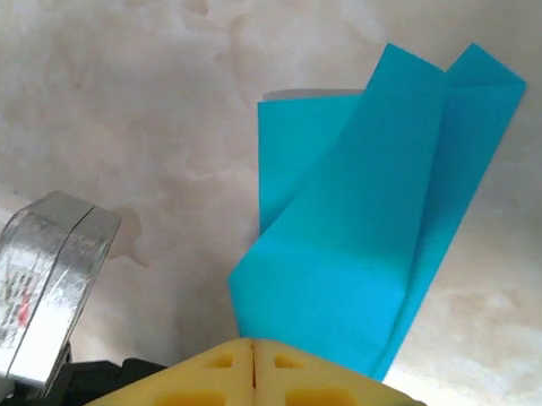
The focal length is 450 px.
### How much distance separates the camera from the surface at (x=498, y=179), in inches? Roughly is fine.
5

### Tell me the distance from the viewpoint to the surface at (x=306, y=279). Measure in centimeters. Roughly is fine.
14

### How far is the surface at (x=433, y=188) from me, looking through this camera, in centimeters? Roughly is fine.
12

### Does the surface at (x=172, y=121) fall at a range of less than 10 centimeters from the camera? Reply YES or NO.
NO

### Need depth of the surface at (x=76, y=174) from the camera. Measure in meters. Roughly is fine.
0.22

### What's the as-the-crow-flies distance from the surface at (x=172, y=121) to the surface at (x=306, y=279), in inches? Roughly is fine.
3

